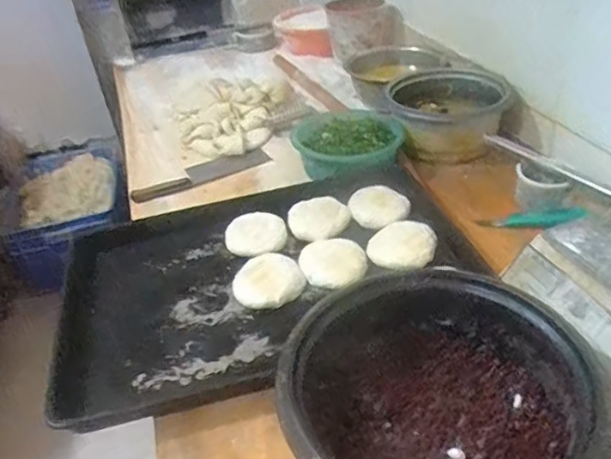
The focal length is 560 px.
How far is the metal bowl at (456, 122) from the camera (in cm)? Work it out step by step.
Edges: (384, 98), (512, 98)
Actual span ≈ 25.2 cm
Span in the image = 512 - 384 = 128 px
Depth = focal length × actual span / span in the image = 560 × 25.2 / 128 = 110.2 cm
